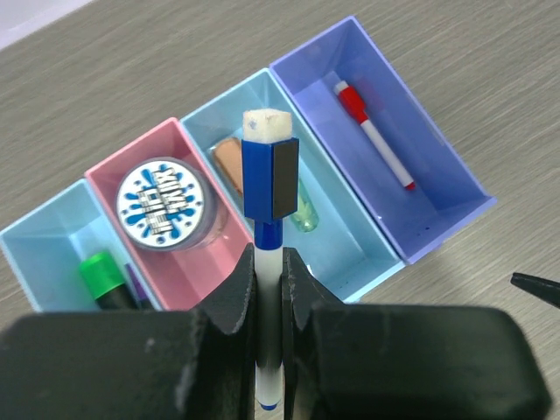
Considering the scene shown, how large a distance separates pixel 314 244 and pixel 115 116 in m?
0.22

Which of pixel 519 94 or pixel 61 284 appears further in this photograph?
pixel 519 94

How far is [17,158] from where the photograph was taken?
31.1 centimetres

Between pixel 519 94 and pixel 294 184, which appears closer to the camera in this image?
pixel 294 184

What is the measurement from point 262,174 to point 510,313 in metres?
0.30

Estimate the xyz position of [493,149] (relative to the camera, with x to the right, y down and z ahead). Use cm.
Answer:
(19.2, -5.7, 30.7)

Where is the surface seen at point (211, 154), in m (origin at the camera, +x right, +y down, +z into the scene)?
(-0.062, -0.051, 0.305)

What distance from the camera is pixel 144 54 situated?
1.054ft

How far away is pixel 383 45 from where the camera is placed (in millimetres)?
319

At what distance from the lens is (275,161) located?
3.53 inches

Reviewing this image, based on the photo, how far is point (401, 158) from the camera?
11.81 inches

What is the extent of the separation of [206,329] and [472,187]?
0.810 feet

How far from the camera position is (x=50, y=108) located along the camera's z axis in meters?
0.32

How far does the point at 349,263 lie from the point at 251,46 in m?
0.22

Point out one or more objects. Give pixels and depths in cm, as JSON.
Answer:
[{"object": "blue-capped marker", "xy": [269, 175], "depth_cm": 9.0}]

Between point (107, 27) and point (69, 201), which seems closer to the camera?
point (69, 201)

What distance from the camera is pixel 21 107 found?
1.039ft

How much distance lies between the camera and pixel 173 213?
0.752 ft
